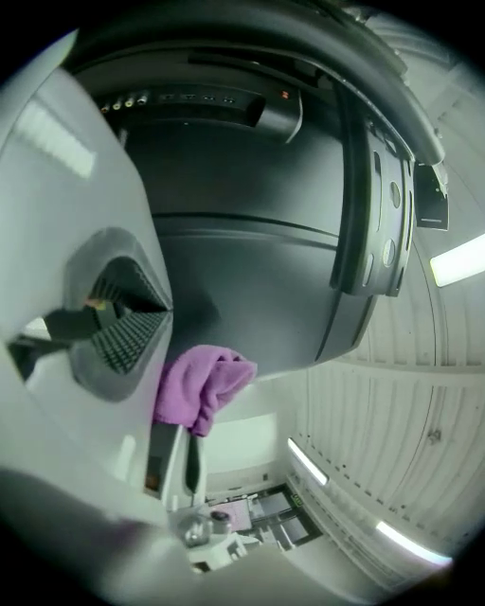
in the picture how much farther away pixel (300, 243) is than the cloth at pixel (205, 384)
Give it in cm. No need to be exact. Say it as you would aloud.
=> five centimetres
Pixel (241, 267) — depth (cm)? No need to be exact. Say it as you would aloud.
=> sixteen centimetres
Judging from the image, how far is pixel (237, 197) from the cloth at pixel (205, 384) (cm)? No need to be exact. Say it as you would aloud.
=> nineteen centimetres
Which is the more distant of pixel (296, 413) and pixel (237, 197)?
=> pixel (296, 413)
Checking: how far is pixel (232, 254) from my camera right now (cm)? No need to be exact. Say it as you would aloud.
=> fifteen centimetres
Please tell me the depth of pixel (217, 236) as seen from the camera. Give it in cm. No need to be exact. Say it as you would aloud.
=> fourteen centimetres
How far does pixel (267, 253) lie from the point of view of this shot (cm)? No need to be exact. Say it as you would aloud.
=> sixteen centimetres
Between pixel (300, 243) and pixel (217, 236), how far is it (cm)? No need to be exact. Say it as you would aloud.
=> eleven centimetres
